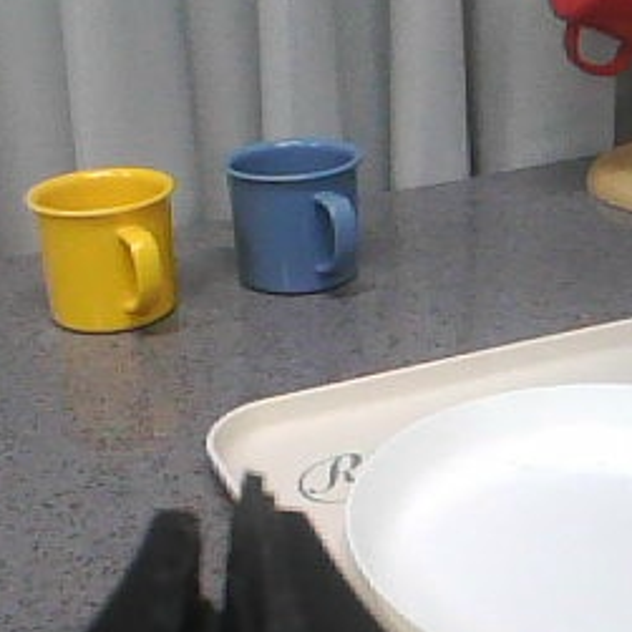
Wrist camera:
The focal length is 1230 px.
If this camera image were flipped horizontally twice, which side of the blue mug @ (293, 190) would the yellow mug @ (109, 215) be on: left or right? left
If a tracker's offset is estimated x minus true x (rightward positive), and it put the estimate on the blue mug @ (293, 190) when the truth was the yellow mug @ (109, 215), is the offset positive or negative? positive
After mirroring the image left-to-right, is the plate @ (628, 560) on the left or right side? left
